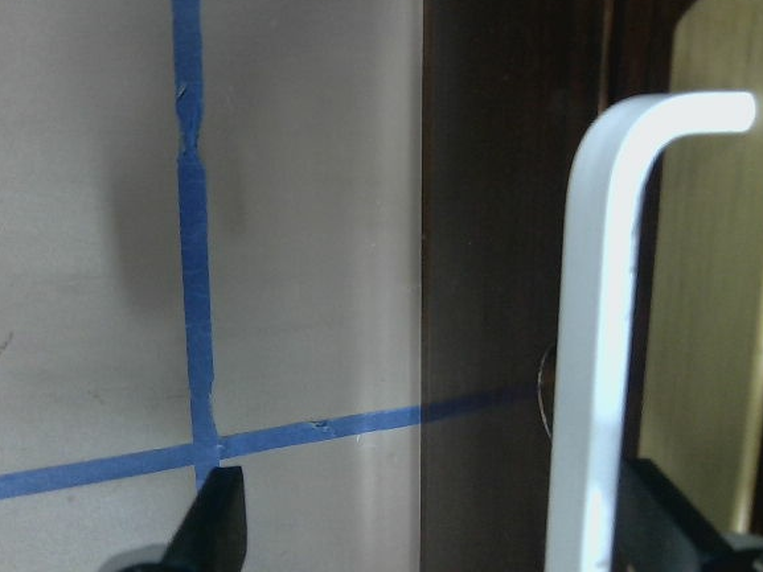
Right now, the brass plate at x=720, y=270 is 8.7 cm from the gripper tips.
